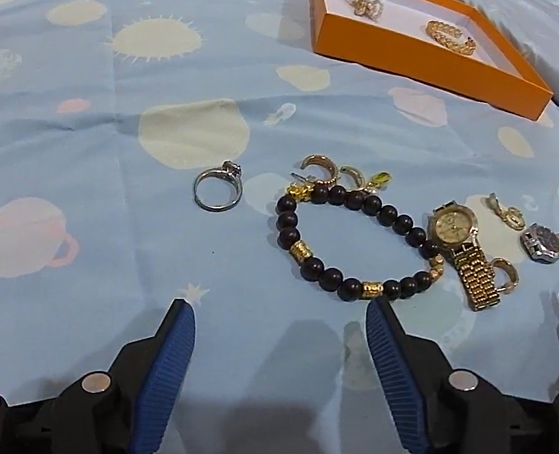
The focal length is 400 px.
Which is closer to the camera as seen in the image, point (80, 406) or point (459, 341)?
point (80, 406)

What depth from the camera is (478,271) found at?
0.530 ft

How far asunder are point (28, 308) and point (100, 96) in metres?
0.124

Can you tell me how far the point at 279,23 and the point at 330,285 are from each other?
232mm

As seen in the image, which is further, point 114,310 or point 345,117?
point 345,117

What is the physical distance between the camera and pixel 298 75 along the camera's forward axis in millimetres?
237

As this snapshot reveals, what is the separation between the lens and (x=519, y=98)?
0.272 meters

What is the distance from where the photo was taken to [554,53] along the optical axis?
1.191 feet

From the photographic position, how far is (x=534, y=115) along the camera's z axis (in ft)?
0.924

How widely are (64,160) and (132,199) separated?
0.041m

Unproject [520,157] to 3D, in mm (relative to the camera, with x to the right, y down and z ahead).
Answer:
(171, -47, 241)

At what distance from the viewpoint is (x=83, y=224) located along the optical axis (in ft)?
0.465

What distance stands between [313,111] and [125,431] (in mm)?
187

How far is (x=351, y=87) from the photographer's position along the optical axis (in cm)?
24.1

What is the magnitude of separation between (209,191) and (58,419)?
0.382 ft

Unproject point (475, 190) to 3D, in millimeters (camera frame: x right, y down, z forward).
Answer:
(111, -19, 204)

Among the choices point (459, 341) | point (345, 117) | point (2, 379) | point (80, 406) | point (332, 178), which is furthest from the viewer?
point (345, 117)

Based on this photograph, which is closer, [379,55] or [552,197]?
[552,197]

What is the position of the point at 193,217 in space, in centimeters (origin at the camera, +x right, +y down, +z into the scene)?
(-3.4, -0.4, 15.5)

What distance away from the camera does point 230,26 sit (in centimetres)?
26.7

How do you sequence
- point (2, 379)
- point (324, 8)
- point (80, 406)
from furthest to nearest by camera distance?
point (324, 8) → point (2, 379) → point (80, 406)

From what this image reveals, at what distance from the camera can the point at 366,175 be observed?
7.50 inches

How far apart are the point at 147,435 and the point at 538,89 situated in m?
0.344
